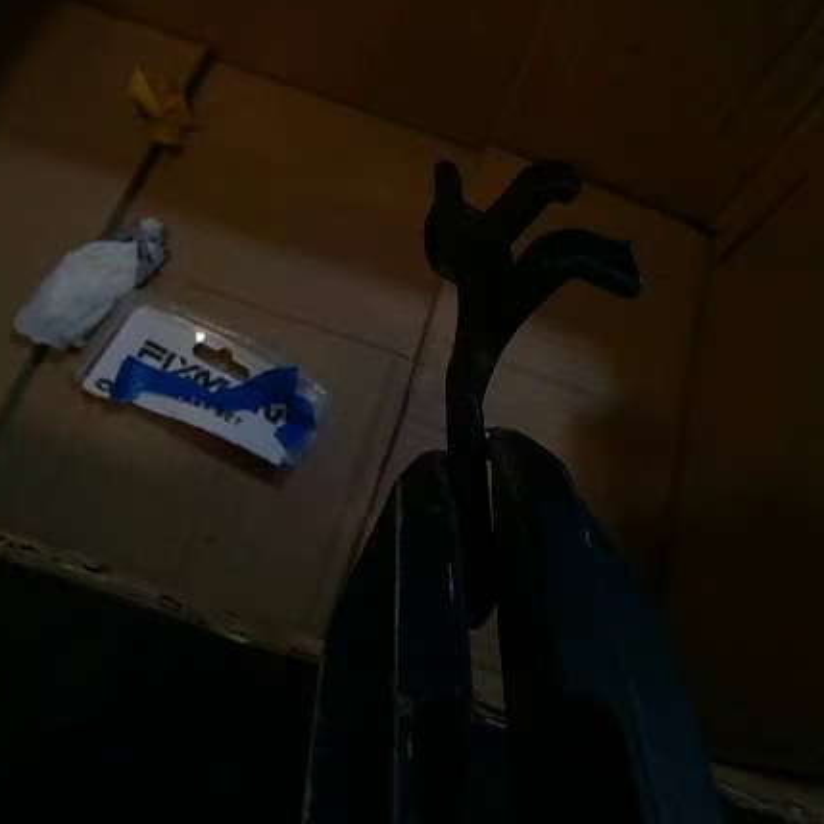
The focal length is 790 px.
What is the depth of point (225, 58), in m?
0.41
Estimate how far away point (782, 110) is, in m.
0.34
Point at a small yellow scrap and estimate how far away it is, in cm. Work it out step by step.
Location: (160, 98)
Opposite edges: (147, 73), (180, 145)
Span in the image = sqrt((180 - 147)**2 + (145 - 73)**2) = 79 px
Physical span ~ 4.0 cm
Depth = focal length * physical span / span in the image = 790 * 4.0 / 79 = 40.0 cm
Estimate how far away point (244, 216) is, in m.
0.38
